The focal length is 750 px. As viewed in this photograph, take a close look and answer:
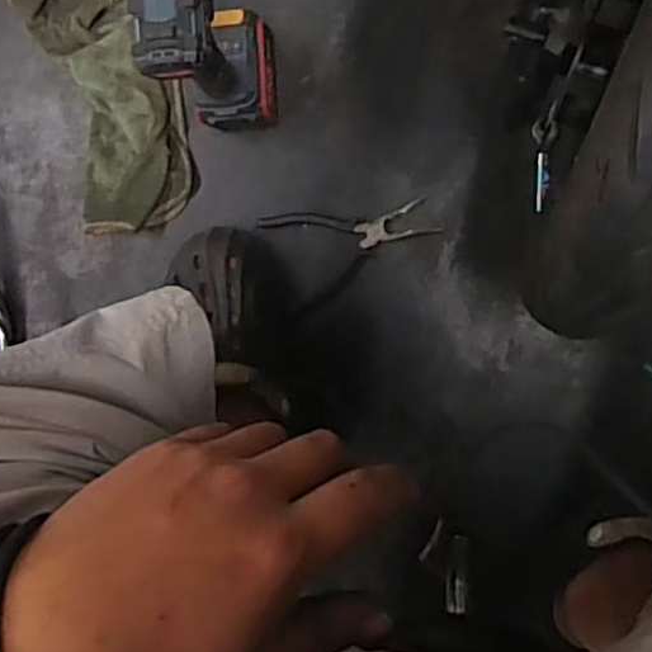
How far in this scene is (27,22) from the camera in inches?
32.25

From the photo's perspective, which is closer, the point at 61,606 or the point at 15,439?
the point at 61,606

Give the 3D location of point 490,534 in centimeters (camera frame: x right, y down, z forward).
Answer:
(16.1, 19.4, 79.5)

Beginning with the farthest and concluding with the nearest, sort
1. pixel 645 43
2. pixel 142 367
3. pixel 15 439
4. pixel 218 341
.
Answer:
pixel 218 341 > pixel 142 367 > pixel 15 439 > pixel 645 43

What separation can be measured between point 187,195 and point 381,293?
243 mm

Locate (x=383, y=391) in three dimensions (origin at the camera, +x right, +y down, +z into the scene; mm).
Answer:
(62, 62, 833)

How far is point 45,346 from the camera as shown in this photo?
51.5 cm

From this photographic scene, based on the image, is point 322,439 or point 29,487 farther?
point 29,487

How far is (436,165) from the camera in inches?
31.30

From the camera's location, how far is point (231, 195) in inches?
32.66

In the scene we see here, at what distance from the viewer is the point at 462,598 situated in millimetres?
721

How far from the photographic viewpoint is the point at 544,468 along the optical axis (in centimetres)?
80.1

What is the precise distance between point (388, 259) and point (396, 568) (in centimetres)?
30.6

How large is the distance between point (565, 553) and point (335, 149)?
0.46 metres

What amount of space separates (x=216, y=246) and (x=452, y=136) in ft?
0.92

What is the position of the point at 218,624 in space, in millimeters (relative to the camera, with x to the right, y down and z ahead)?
(-35, 94, 275)

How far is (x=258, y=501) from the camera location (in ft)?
0.97

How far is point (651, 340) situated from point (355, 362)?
0.30 m

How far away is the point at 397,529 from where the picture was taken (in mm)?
827

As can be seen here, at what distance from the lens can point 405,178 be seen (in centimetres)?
79.9

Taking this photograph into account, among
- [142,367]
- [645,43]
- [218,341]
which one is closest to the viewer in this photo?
[645,43]

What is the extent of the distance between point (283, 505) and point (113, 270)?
0.62m

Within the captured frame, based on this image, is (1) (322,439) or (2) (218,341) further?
(2) (218,341)
